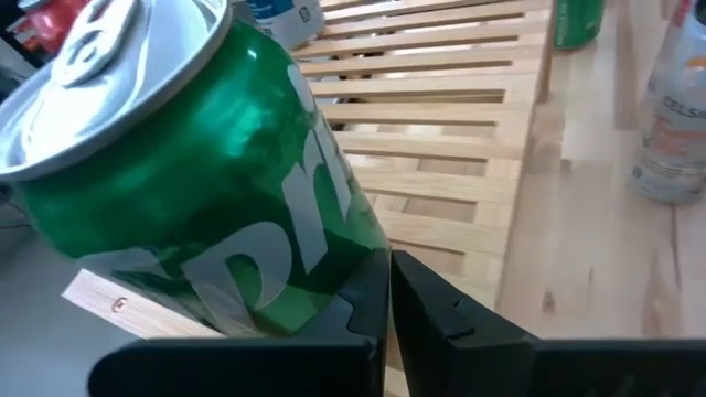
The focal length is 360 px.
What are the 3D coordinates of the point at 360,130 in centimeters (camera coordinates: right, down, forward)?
(0.3, -4.6, 23.0)

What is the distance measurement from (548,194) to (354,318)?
33.5 centimetres

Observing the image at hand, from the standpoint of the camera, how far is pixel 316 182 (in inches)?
3.53

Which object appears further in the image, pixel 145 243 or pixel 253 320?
pixel 253 320

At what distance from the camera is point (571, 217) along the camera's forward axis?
0.32 m

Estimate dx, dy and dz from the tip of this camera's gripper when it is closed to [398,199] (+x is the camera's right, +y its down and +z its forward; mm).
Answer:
(12, -20, 76)

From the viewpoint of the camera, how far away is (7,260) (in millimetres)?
2187

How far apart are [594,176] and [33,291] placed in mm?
2595

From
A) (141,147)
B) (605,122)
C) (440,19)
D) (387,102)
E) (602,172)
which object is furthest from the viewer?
(605,122)

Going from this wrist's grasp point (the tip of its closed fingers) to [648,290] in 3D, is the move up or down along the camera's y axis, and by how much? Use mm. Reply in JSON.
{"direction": "down", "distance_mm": 48}

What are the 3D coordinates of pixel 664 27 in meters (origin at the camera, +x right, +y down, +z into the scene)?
(0.364, -0.206, 0.418)

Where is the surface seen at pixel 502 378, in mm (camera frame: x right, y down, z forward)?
(17, 21, 42)

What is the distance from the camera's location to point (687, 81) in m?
0.22

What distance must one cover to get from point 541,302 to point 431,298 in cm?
26.2

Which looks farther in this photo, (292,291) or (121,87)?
(292,291)

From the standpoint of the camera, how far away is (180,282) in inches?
3.13

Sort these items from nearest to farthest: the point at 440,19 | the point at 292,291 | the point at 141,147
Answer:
the point at 141,147 < the point at 292,291 < the point at 440,19

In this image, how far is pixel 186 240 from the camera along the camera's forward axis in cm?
7.2

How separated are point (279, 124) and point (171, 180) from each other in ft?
0.08

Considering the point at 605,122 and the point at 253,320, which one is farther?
the point at 605,122

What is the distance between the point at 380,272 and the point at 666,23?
0.54 m

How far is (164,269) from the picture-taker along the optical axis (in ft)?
0.25

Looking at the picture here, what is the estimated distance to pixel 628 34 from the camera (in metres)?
0.43

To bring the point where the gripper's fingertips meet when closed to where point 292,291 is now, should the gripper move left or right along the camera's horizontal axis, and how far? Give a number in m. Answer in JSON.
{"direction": "left", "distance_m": 0.027}

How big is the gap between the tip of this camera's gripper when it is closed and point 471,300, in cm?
4.0

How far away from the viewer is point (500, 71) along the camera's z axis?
221mm

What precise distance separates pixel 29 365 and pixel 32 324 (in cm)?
24.1
